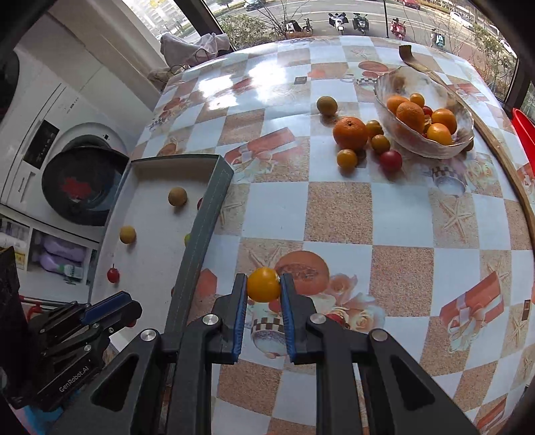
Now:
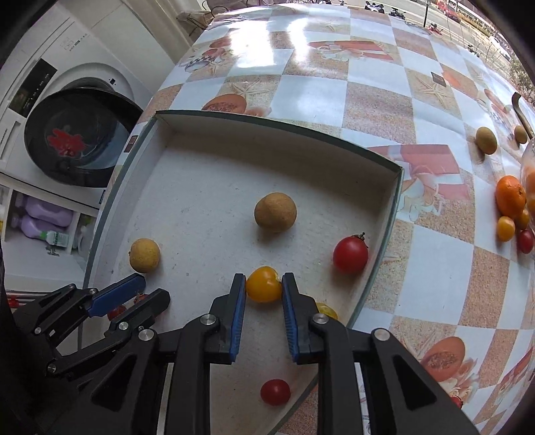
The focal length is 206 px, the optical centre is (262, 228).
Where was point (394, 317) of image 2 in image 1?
[241, 238]
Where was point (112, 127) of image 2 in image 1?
[111, 176]
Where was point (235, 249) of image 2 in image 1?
[166, 220]
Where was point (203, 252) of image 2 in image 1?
[153, 226]
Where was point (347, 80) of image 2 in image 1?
[226, 114]
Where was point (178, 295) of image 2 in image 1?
[143, 252]
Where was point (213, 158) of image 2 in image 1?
[159, 180]
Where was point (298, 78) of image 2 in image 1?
[201, 124]
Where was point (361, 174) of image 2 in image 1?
[213, 167]
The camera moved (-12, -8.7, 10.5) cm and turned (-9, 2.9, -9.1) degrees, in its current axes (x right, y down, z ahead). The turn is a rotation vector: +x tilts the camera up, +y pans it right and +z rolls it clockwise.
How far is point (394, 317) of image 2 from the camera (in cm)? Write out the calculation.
Same point in image 1: (241, 238)
Lens distortion: too large to triangulate
Estimated depth ≈ 10.8 cm
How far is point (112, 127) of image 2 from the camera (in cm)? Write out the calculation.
Same point in image 1: (111, 176)
Lens distortion: too large to triangulate
Estimated depth ≈ 61.0 cm
